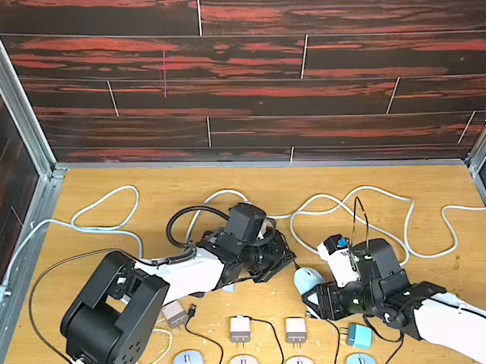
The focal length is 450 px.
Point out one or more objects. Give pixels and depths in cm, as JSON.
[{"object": "white cable left side", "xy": [3, 293], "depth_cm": 101.2}]
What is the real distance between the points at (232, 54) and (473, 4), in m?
0.50
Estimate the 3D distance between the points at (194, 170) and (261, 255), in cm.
47.1
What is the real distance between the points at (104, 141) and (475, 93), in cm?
94.7
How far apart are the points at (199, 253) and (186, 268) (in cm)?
6.9
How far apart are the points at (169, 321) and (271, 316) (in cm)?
21.4
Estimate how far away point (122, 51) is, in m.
0.98
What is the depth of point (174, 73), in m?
1.02
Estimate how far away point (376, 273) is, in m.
0.70
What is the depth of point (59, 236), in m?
1.10
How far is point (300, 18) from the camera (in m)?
0.93
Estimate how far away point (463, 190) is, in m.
1.17
